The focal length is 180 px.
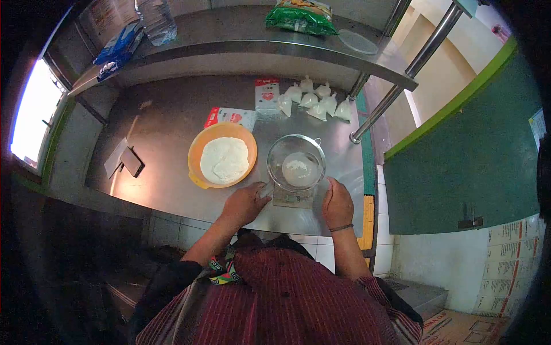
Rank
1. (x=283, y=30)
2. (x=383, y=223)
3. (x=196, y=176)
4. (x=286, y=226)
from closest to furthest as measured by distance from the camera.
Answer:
(x=283, y=30), (x=196, y=176), (x=286, y=226), (x=383, y=223)

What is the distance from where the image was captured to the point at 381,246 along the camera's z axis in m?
1.312

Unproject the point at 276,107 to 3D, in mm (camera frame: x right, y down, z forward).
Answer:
(-22, -291, 695)

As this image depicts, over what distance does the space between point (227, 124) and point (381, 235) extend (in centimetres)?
151.8

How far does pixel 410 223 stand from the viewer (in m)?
1.154

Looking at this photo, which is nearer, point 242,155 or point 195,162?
point 195,162

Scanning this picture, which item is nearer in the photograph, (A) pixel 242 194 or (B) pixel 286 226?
(A) pixel 242 194

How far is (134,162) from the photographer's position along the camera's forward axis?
578 mm

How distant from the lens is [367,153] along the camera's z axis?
5.181ft

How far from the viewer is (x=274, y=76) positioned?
730mm

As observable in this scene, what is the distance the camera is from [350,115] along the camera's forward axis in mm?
725

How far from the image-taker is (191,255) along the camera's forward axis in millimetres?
354

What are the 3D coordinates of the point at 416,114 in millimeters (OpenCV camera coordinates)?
(1263, -591, 1210)

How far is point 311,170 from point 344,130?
0.303m

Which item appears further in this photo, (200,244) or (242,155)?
(242,155)

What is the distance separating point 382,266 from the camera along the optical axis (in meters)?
1.216

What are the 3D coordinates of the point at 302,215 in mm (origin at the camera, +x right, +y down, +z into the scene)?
(72, 131, 596)

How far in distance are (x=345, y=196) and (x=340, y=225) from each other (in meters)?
0.075

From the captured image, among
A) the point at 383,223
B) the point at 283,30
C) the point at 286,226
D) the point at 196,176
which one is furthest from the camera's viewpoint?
the point at 383,223

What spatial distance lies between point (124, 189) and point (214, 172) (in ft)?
1.560

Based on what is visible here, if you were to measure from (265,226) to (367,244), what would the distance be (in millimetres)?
1175

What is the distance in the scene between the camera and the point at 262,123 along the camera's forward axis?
67.6cm

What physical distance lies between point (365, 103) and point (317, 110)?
158.8 centimetres
